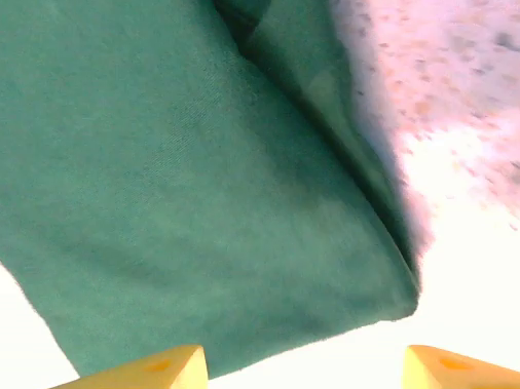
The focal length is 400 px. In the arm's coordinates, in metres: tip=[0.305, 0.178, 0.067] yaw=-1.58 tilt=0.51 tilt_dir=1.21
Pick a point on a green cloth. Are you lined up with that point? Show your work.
Green cloth: at (178, 186)
Going straight down, the gripper lands at: (366, 285)
Gap right in the image ≈ -0.073 m
Gap up in the image ≈ 0.028 m
Image right, in the arm's axes = (cos(yaw), sin(yaw)) = (cos(-1.58), sin(-1.58)) = (-0.009, -1.000)
Image up, in the arm's axes = (-sin(yaw), cos(yaw)) = (1.000, -0.009)
Move = gap right * image right + gap up * image up = -0.073 * (-0.009, -1.000) + 0.028 * (1.000, -0.009) = (0.029, 0.073) m
New position = tip + move = (0.305, 0.178) + (0.029, 0.073) = (0.334, 0.251) m
Distance to move = sqrt(0.029^2 + 0.073^2) = 0.079 m
Lined up (within 0.02 m)? 0.079 >= 0.02, so no
